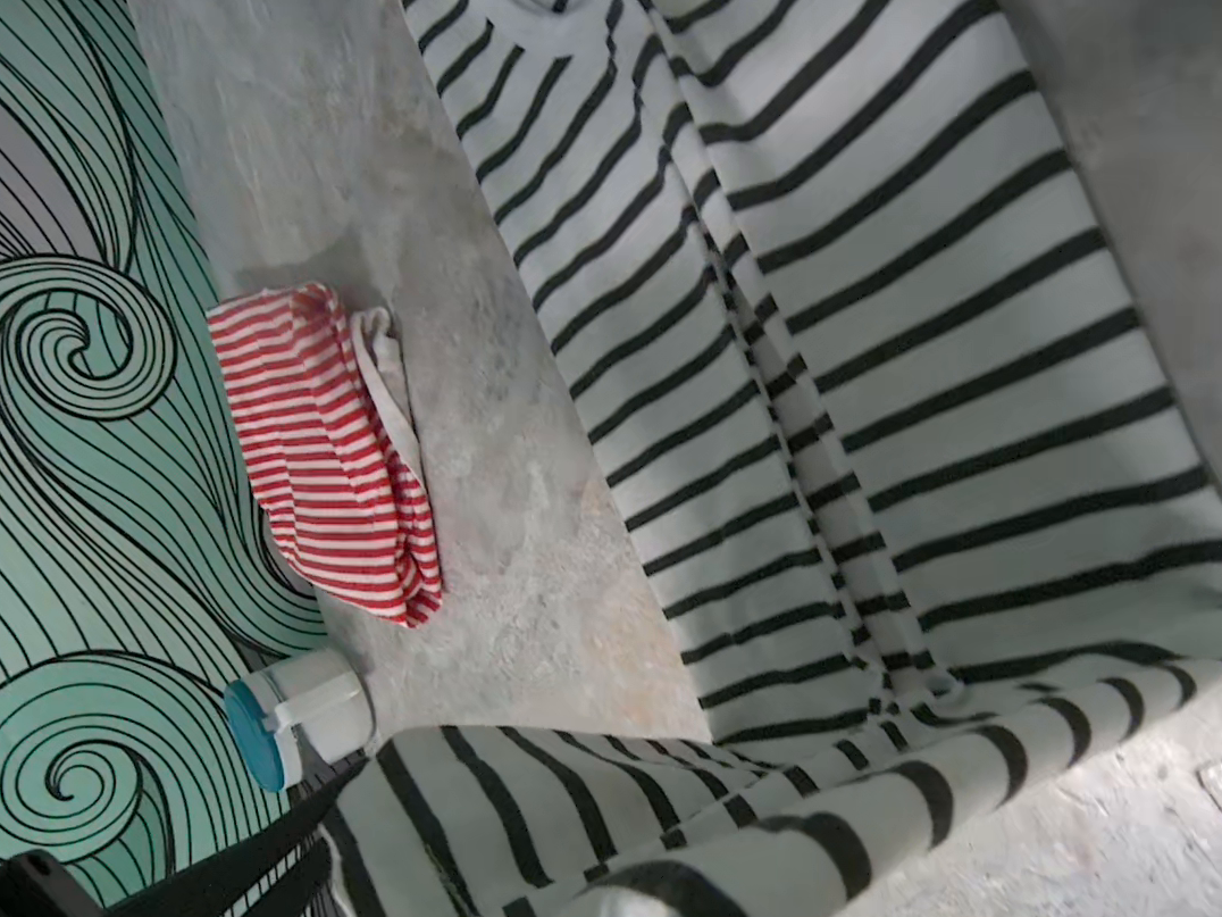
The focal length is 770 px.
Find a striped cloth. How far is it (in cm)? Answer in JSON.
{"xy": [928, 522], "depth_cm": 22.7}
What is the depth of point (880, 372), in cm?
22.3
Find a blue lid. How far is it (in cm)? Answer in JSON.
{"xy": [247, 716], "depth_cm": 56.0}
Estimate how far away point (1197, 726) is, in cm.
19.2
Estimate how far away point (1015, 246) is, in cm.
18.9
